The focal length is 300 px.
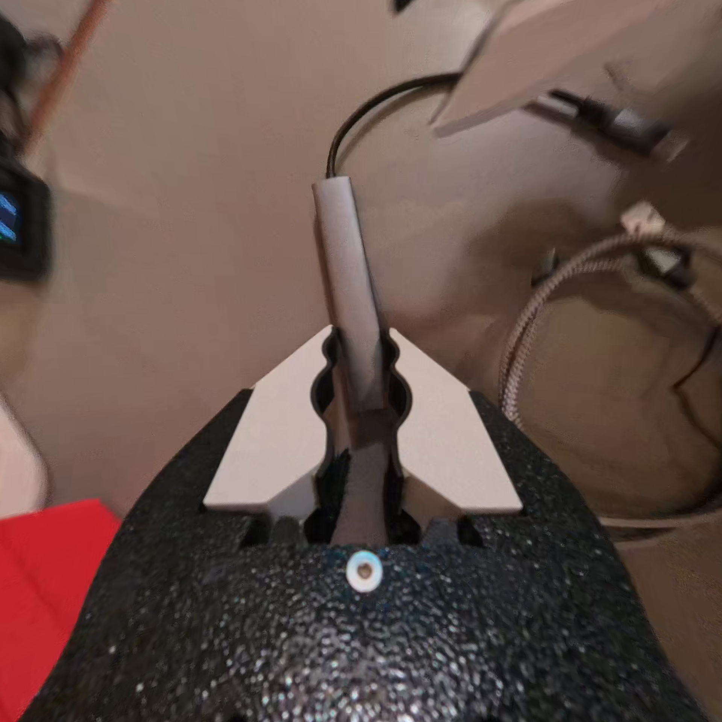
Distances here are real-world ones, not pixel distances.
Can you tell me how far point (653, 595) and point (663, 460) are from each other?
0.172 feet

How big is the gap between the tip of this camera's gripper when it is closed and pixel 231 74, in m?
0.191

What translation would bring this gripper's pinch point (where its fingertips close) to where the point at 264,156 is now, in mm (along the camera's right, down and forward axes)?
(-59, -108, 31)

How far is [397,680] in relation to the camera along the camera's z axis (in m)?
0.039

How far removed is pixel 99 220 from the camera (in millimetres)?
215

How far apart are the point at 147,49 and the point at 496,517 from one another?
34.3 centimetres

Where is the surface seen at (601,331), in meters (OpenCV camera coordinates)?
(0.104, -0.013, 0.131)

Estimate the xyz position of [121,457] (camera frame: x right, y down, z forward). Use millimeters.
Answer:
(-156, 62, 197)

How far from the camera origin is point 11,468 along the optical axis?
0.218 m

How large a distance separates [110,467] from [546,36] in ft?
0.926

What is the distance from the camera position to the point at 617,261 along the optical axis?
0.428ft

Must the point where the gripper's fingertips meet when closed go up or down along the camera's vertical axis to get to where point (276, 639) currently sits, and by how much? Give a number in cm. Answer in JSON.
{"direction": "down", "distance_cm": 5.5}

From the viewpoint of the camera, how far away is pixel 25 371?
226 mm

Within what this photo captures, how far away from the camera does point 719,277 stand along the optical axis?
0.399 ft

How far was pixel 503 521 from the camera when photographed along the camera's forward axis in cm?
6.1

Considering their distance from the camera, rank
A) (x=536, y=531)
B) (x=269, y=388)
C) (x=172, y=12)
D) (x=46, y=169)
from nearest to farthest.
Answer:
1. (x=536, y=531)
2. (x=269, y=388)
3. (x=172, y=12)
4. (x=46, y=169)

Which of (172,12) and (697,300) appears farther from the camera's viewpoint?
(172,12)

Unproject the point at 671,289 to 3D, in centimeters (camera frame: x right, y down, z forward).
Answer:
(12.9, -3.0, 12.5)

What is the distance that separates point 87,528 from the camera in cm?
17.2

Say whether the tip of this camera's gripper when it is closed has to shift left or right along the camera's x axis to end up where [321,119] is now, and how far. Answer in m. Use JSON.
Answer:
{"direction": "left", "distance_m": 0.023}

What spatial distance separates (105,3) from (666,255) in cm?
40.1

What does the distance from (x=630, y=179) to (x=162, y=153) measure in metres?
0.268

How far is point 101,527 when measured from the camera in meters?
0.178

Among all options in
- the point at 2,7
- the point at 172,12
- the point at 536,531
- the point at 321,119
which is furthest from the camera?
the point at 2,7

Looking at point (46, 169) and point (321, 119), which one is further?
point (46, 169)

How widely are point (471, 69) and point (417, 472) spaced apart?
3.99 inches

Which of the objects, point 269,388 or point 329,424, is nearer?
point 269,388
